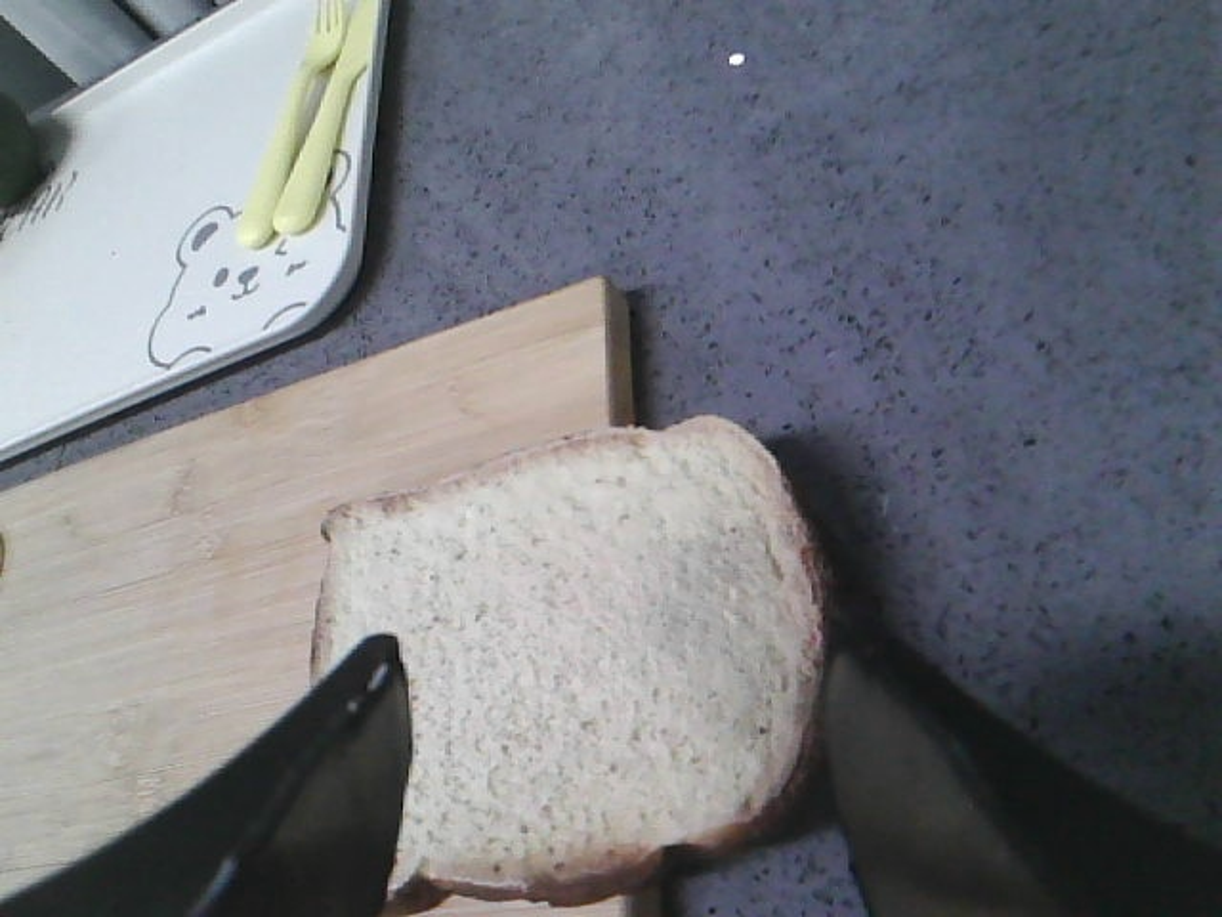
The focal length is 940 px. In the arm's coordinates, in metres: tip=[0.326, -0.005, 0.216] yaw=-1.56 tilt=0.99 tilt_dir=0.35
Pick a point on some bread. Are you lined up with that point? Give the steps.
Bread: at (575, 631)
Where the gripper would land if lowered vertically: (866, 825)
Gap right in the picture: about -0.052 m
Gap up in the picture: about 0.042 m
Picture right, in the arm's axes = (cos(yaw), sin(yaw)) = (cos(-1.56), sin(-1.56)) = (0.011, -1.000)
Picture up, in the arm's axes = (-sin(yaw), cos(yaw)) = (1.000, 0.011)
Move = gap right * picture right + gap up * picture up = -0.052 * (0.011, -1.000) + 0.042 * (1.000, 0.011) = (0.041, 0.052) m
Target = tip + move = (0.326, -0.005) + (0.041, 0.052) = (0.367, 0.047) m
Length of the move = sqrt(0.041^2 + 0.052^2) = 0.066 m
Lined up (within 0.02 m)? 0.066 >= 0.02, so no
